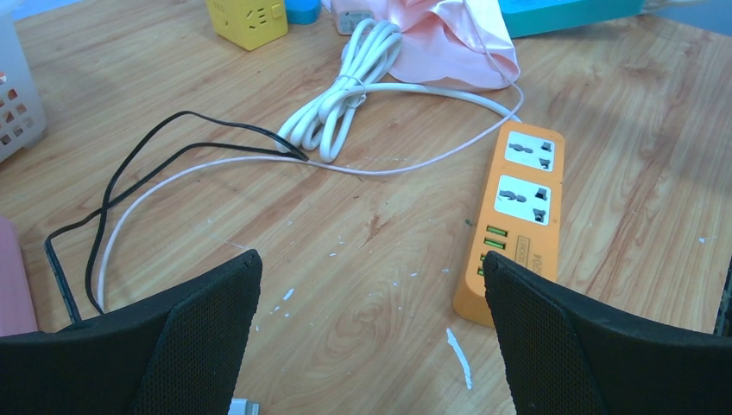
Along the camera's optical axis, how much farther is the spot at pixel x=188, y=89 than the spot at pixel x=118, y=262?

11.6 cm

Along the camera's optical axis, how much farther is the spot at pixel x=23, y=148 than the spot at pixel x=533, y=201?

6.0 cm

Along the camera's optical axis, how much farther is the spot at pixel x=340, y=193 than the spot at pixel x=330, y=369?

7.9 cm

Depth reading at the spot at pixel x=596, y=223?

26.8 cm

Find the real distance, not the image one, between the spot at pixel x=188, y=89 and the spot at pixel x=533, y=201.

32.2 cm

